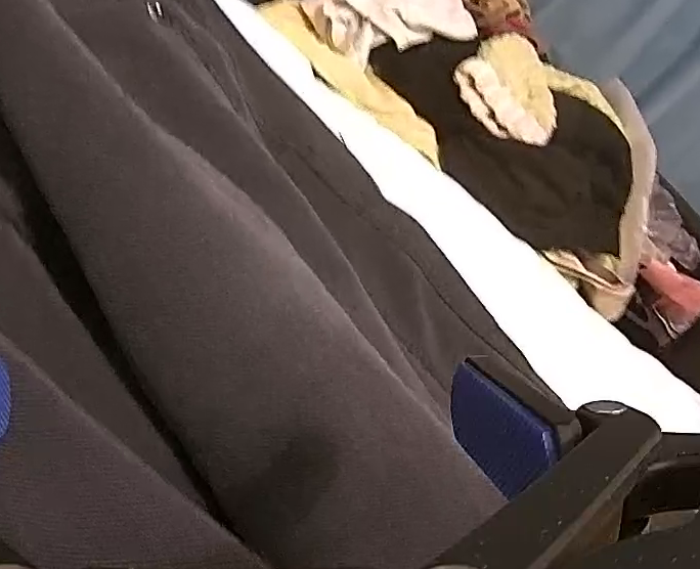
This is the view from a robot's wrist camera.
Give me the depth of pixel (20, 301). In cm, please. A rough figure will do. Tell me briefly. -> Around 20 centimetres.
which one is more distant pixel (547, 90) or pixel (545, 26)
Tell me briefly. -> Pixel (545, 26) is the more distant one.
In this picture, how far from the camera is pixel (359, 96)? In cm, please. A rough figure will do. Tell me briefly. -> Its depth is about 102 centimetres.
